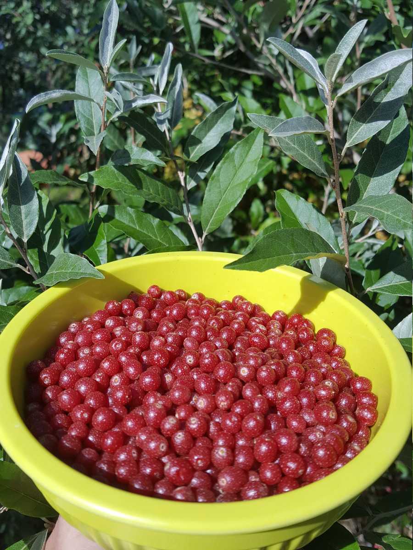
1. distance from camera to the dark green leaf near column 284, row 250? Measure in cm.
Approx. 42.0 centimeters
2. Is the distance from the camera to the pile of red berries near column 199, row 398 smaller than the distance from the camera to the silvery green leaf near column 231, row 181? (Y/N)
Y
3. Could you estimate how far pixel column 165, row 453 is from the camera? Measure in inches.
Approx. 15.6 inches
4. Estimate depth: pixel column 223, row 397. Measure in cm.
Approx. 41.7 centimeters
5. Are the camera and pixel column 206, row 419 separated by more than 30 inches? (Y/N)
N
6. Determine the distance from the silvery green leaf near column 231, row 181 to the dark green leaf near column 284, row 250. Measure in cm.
Approx. 11.4 centimeters
